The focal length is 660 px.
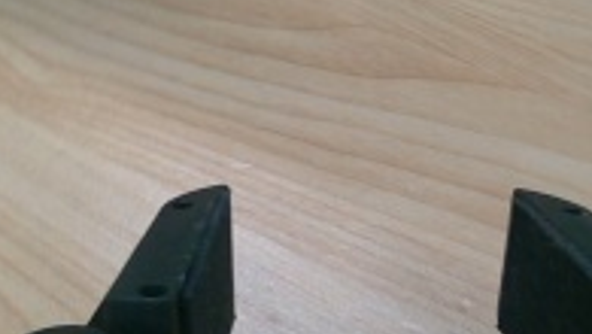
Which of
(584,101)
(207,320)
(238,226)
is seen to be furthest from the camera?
(584,101)

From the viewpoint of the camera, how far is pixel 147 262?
0.081m

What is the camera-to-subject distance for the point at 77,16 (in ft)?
0.707

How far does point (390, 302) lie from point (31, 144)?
0.104m

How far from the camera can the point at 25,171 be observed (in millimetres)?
173

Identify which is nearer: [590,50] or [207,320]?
[207,320]

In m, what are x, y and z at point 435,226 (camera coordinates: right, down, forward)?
(0.035, 0.015, 0.162)

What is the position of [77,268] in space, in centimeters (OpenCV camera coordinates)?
(-5.1, 2.4, 15.3)

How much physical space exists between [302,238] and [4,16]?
12.7cm

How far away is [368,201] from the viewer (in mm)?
167

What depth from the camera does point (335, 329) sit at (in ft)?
0.470

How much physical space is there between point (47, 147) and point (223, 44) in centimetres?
6.2

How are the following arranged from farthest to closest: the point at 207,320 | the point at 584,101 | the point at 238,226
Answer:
the point at 584,101 → the point at 238,226 → the point at 207,320

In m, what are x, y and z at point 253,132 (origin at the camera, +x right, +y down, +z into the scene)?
(-0.011, -0.009, 0.183)

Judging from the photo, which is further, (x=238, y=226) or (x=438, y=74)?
(x=438, y=74)

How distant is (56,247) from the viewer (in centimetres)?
15.7

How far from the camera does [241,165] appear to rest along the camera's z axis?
0.174 metres

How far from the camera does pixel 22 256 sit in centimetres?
15.5

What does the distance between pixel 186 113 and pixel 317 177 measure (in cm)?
4.3

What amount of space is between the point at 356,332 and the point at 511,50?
11.2 cm

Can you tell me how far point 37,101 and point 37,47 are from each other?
2.5 cm

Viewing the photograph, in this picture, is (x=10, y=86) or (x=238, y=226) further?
(x=10, y=86)

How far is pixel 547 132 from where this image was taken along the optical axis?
185 millimetres
